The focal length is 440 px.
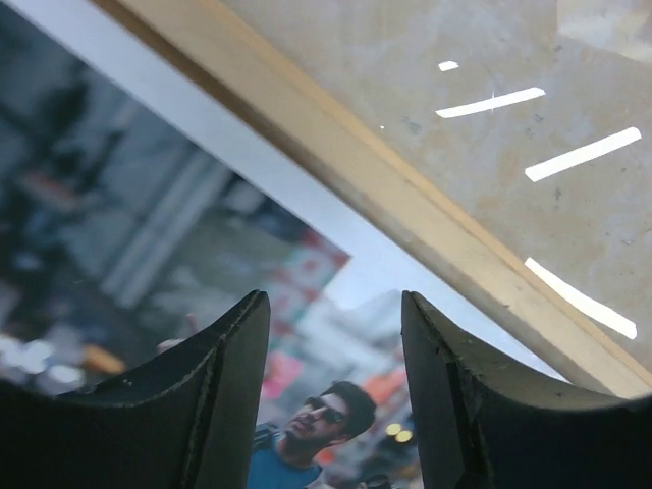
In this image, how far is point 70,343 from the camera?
19.7 cm

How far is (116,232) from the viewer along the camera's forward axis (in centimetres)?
18.0

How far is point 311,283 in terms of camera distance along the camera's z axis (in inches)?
7.92

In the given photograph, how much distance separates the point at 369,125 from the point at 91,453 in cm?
15.8

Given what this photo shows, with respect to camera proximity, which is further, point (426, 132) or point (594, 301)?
point (594, 301)

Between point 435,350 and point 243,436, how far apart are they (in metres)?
0.05

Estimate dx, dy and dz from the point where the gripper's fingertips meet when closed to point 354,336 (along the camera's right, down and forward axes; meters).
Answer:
(0.011, 0.026, 0.067)

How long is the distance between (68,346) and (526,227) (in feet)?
0.72

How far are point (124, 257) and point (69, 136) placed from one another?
0.169 ft

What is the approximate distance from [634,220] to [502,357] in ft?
0.58

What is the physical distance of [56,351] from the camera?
0.20 meters

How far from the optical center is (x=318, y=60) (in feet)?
0.56

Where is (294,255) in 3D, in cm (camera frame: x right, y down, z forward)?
(-1.4, 0.5, 19.5)

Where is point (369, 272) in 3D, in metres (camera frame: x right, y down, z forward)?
(0.020, 0.013, 0.203)

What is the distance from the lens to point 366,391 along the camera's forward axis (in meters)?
0.23

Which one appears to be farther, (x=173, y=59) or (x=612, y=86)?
(x=612, y=86)

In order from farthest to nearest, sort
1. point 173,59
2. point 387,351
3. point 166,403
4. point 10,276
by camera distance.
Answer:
point 387,351 → point 10,276 → point 173,59 → point 166,403

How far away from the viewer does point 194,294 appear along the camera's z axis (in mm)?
196

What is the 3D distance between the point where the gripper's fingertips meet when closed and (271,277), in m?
0.06

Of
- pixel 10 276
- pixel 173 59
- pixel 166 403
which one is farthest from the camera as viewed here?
pixel 10 276

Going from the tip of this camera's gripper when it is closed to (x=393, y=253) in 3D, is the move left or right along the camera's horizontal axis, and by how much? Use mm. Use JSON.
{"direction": "right", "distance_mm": 28}

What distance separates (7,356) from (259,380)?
0.14 meters

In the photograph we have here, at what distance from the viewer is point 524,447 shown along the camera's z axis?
5.0 centimetres

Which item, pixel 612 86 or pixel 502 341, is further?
pixel 502 341

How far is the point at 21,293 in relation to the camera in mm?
185

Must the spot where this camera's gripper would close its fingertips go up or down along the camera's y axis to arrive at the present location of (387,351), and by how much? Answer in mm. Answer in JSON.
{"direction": "down", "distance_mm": 35}

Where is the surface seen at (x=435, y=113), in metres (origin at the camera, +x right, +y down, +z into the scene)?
(0.046, -0.055, 0.183)
